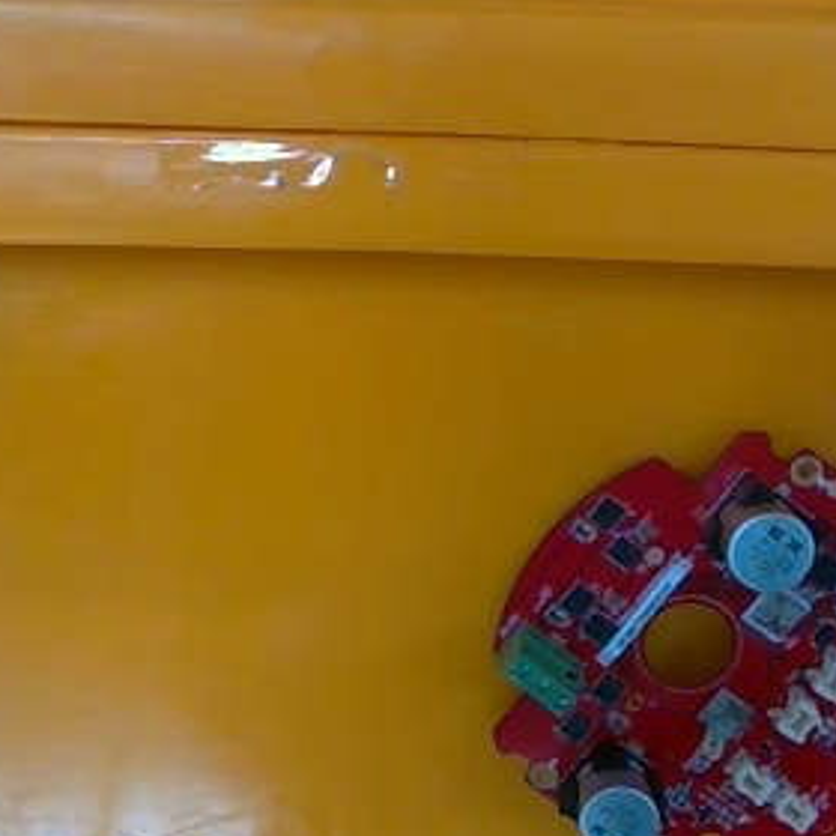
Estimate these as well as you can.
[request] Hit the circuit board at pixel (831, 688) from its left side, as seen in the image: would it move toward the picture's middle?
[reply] no
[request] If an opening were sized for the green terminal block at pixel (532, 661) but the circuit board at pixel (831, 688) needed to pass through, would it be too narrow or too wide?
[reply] too narrow
